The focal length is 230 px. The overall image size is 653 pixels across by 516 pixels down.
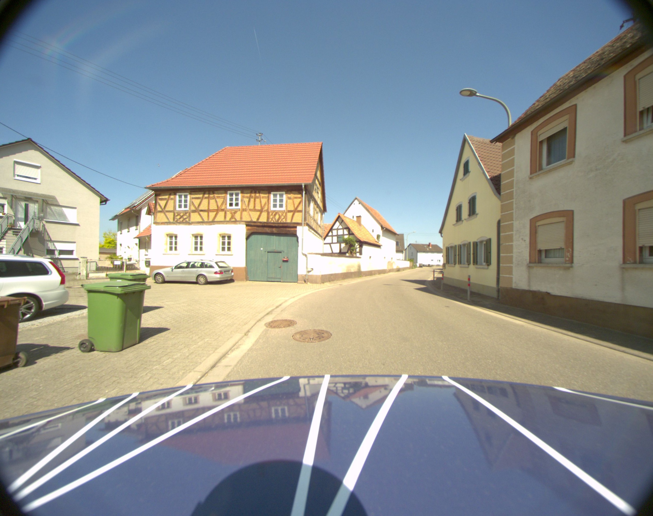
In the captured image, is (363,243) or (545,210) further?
(363,243)

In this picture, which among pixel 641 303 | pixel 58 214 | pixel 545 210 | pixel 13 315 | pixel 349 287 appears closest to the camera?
pixel 13 315

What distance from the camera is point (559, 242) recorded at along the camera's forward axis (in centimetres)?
631

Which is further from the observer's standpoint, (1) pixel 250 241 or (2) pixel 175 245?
(2) pixel 175 245

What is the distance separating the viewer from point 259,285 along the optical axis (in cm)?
1428

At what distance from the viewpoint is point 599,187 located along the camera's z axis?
5.40 m

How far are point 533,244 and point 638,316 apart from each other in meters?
2.81

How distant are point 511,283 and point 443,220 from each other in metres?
9.69

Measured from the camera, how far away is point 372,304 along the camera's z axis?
28.2 ft

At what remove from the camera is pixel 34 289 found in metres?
5.22

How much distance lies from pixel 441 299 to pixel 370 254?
13.6 metres

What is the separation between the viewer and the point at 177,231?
15991 mm

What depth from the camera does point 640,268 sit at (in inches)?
189

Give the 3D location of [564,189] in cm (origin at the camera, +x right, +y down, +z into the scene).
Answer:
(635, -191, 613)

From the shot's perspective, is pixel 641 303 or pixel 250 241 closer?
pixel 641 303

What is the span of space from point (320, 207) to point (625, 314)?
17902mm

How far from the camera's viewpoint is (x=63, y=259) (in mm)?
17460

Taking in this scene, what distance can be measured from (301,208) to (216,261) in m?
6.82

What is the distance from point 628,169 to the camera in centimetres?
492

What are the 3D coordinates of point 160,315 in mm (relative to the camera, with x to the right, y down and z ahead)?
(-4772, 1563, 6558)

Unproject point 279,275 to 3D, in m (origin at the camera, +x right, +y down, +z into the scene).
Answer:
(-3.26, 0.99, 15.48)

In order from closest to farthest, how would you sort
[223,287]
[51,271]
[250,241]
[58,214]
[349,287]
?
1. [51,271]
2. [223,287]
3. [349,287]
4. [250,241]
5. [58,214]

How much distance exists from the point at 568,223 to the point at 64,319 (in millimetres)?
13363
